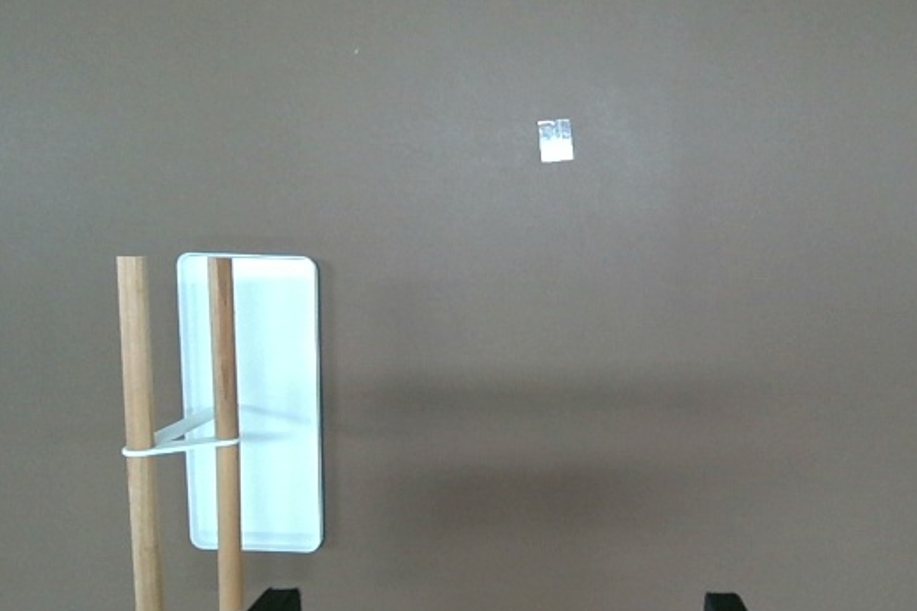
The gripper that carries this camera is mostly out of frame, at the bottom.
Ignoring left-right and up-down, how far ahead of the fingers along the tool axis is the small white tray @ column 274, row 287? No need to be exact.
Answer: 37 cm forward.
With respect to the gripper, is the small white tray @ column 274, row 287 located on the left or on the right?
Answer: I'd say left.
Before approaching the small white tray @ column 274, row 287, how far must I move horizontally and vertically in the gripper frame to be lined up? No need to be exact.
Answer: Go 20 cm left and 8 cm up.
